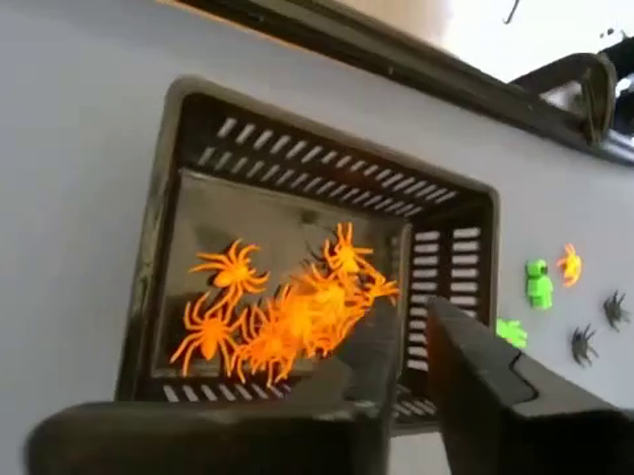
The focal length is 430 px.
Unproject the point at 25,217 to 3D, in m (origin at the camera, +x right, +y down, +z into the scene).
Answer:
(-0.101, -0.007, 0.159)

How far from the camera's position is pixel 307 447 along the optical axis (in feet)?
0.117

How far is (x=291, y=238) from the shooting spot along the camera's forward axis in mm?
205

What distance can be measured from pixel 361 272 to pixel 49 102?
148 millimetres

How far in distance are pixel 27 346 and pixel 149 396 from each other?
44 millimetres

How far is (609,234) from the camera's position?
14.38 inches

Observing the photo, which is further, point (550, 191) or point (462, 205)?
point (550, 191)

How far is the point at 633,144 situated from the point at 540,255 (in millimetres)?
182

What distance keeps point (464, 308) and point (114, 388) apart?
154 mm

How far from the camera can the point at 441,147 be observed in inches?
10.51

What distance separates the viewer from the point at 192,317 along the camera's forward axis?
0.179 m

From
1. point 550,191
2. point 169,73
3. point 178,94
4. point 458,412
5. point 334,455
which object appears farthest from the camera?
point 550,191

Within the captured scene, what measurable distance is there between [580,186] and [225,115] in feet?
1.075

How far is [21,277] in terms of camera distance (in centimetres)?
15.6

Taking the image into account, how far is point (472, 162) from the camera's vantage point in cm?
28.0

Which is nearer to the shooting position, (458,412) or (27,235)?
(458,412)

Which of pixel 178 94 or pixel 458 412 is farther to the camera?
pixel 178 94

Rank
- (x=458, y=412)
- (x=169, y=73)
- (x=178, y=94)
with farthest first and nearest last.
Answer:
(x=169, y=73) → (x=178, y=94) → (x=458, y=412)

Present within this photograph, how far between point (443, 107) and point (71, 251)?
8.68 inches

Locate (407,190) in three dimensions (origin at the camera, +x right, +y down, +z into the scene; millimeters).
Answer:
(43, -22, 200)

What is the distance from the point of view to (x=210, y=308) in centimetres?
18.3

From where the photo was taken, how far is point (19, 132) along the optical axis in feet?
0.526

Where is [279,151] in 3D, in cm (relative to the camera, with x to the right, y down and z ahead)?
(-1.4, -3.3, 16.7)
